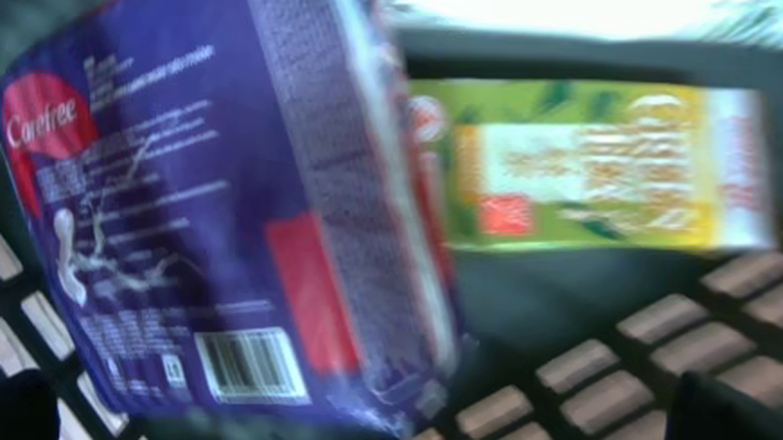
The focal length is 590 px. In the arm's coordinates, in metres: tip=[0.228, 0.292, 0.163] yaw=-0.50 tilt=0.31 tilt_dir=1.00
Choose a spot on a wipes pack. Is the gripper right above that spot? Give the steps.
Wipes pack: at (200, 115)
Spot straight below the gripper: (345, 310)
Offset right in the picture ≈ -0.035 m
Offset up in the picture ≈ 0.046 m
Picture right, in the arm's axes = (cos(yaw), sin(yaw)) = (cos(-0.50), sin(-0.50)) = (0.878, -0.479)
Picture up, in the arm's axes = (-sin(yaw), cos(yaw)) = (0.479, 0.878)
Move = offset right * picture right + offset up * picture up = -0.035 * (0.878, -0.479) + 0.046 * (0.479, 0.878) = (-0.009, 0.057) m
Goal = tip + move = (0.228, 0.292) + (-0.009, 0.057) = (0.219, 0.349) m
Distance to move = sqrt((-0.009)^2 + 0.057^2) = 0.058 m
Lined up (within 0.02 m)? 0.058 >= 0.02, so no
